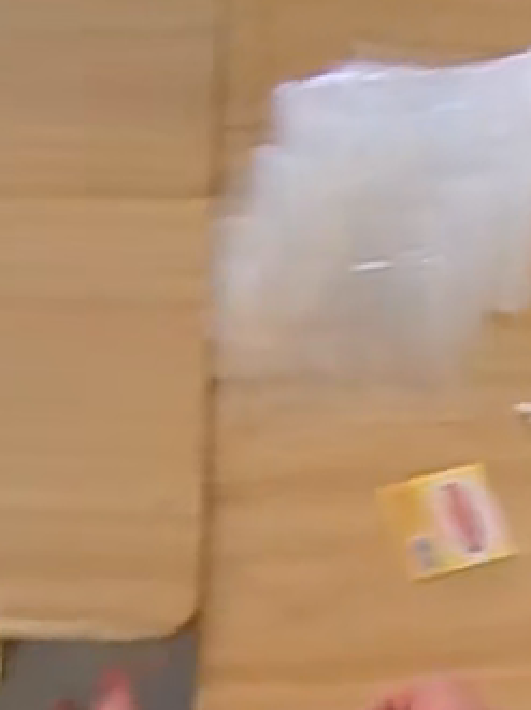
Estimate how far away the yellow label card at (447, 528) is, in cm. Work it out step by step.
Endpoints: (394, 532), (501, 505)
True size ≈ 4.3 cm
Size in pixels = √((501 - 394)² + (532 - 505)²) = 110 px
Focal length ≈ 1370 px
Depth = focal length · true size / size in pixels = 1370 · 4.3 / 110 = 53.6 cm
